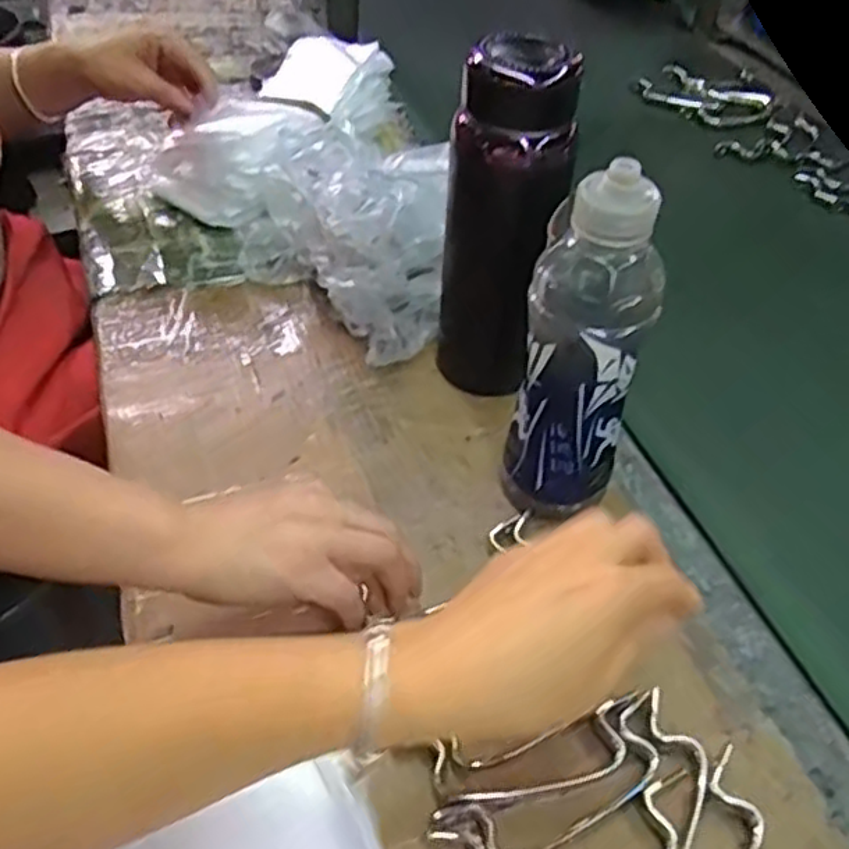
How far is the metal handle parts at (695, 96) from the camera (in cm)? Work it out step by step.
Edge pixels: (634, 81), (772, 114)
Actual size ≈ 17.2 cm
Size in the image = sqrt((772 - 634)^2 + (114 - 81)^2) = 142 px
Focal length ≈ 830 px
Depth = focal length * actual size / size in the image = 830 * 17.2 / 142 = 100.5 cm
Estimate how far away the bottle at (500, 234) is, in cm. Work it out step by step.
Edge pixels: (523, 34), (491, 395)
Actual size ≈ 24.1 cm
Size in the image = sqrt((523 - 491)^2 + (395 - 34)^2) = 362 px
Depth = focal length * actual size / size in the image = 830 * 24.1 / 362 = 55.3 cm
